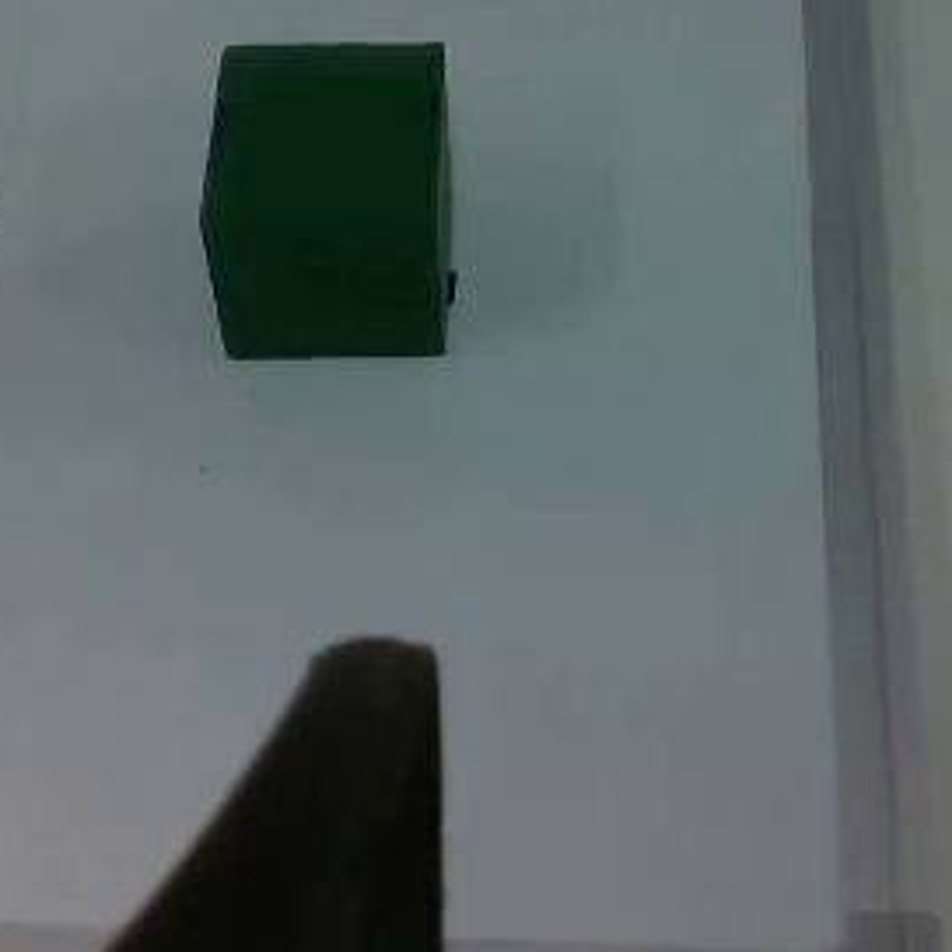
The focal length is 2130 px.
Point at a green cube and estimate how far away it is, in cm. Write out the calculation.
Location: (330, 134)
Opposite edges: (322, 48), (329, 356)
Size in pixels = √((329 - 322)² + (356 - 48)²) = 308 px
Real size ≈ 6.8 cm
Distance = focal length × real size / size in pixels = 2130 × 6.8 / 308 = 47.0 cm
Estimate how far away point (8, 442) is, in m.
0.46
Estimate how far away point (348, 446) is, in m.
0.46
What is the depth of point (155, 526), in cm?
44.7
